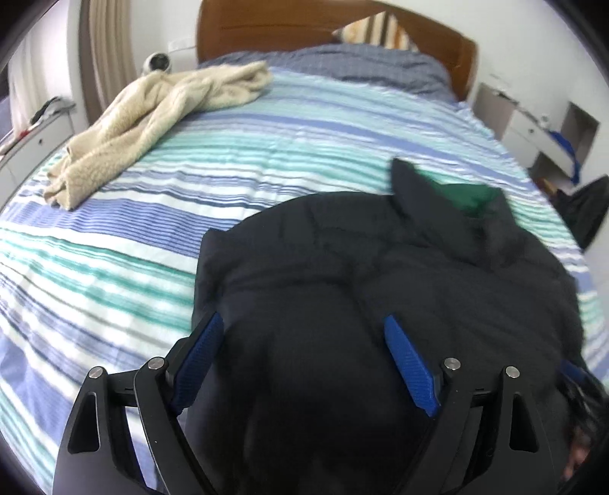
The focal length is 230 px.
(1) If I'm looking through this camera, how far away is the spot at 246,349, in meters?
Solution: around 0.117m
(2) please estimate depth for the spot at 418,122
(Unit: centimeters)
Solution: around 55.1cm
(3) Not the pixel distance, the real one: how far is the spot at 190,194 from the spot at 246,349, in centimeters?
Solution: around 17.9cm
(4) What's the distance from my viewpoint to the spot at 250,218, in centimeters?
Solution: around 18.4cm
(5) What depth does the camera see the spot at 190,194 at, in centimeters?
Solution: around 22.4cm
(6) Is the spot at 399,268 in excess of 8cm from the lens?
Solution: yep
